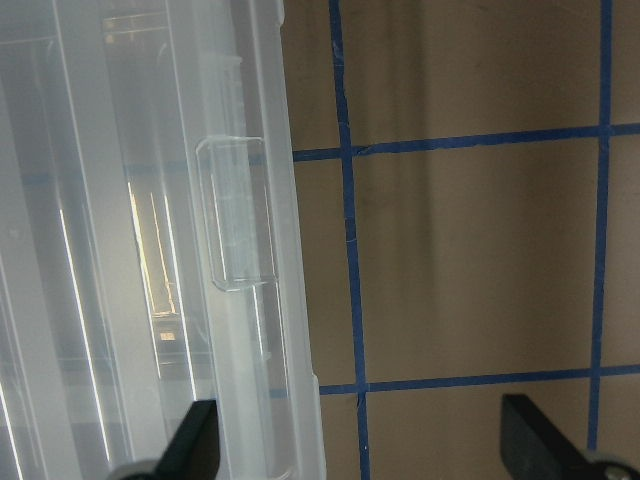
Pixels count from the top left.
Operator: If you measured from the camera, how much farther would the spot at pixel (589, 447) be than the spot at pixel (517, 70) in cm?
Robot: 7.2 centimetres
Operator: Between the spot at pixel (528, 365) and the spot at pixel (327, 349), how far is it in cm?
Robot: 20.4 centimetres
Operator: Give an estimate of the distance between the spot at pixel (426, 107) and the spot at pixel (589, 447). Give it in cm.
Robot: 39.4 centimetres
Operator: What's the distance from my viewpoint to the spot at pixel (528, 365) in cm?
Robot: 47.1 centimetres
Operator: Tell me how far into the scene the spot at pixel (327, 349) sits, measured from the camera. Give it in cm.
Robot: 47.0 centimetres
Operator: Guess how far the spot at pixel (426, 107) is from the lens. Give it in cm.
Robot: 42.4 centimetres
